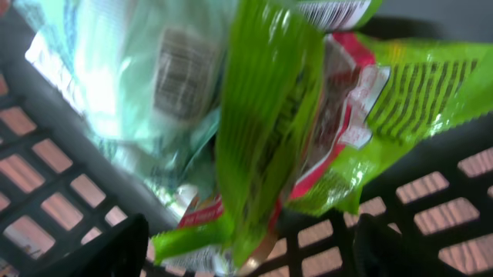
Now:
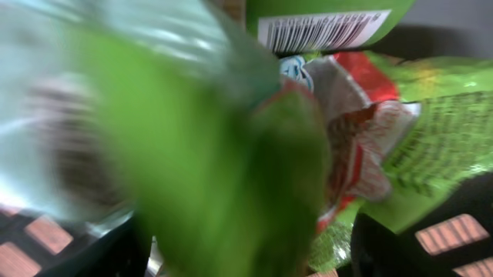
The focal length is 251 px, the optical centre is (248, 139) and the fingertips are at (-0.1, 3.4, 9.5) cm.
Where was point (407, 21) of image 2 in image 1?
[393, 14]
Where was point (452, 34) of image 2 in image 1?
[428, 25]
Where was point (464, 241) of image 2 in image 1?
[430, 192]
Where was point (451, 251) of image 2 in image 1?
[419, 200]
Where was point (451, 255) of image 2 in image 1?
[418, 203]
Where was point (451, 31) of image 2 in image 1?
[428, 22]
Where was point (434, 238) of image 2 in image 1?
[410, 189]
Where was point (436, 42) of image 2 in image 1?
[416, 31]
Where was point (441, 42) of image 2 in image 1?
[419, 31]
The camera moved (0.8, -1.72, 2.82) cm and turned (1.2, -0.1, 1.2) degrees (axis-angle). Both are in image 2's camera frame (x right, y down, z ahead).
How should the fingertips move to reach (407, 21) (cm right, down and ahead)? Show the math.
In image 1: (393, 14)
Lens distortion: small
Without the rotation = (393, 14) rotated by (-1.2, 0.1, -1.2) degrees = (390, 17)
Disparity in x = 390 - 407 = -17 px
Pixels from centre = 390 - 248 = 142 px
Depth = (focal length · move right - pixels from centre · move ahead) / disparity = (251 · 0.8 - 142 · 2.82) / (-17) = (200.8 - 400.44) / (-17) = -199.64 / (-17) = 11.7 cm
Right of the camera ≈ 7.6 cm
Down from the camera ≈ -5.6 cm
From the fingertips = (right, down, depth) - fingertips = (7.6, -5.6, 11.7) - (-0.1, 3.4, 9.5) = (7.7, -9.0, 2.2) cm
Between the fingers? no
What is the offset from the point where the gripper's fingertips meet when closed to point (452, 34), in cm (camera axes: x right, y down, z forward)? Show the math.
In image 1: (428, 25)
Lens distortion: small
Without the rotation = (428, 25) rotated by (-1.2, 0.1, -1.2) degrees = (425, 27)
Disparity in x = 425 - 452 = -27 px
Pixels from centre = 425 - 248 = 177 px
Depth = (focal length · move right - pixels from centre · move ahead) / disparity = (251 · 0.8 - 177 · 2.82) / (-27) = (200.8 - 499.14) / (-27) = -298.34 / (-27) = 11.0 cm
Right of the camera ≈ 9.1 cm
Down from the camera ≈ -4.7 cm
From the fingertips = (right, down, depth) - fingertips = (9.1, -4.7, 11.0) - (-0.1, 3.4, 9.5) = (9.2, -8.1, 1.5) cm
Between the fingers? no
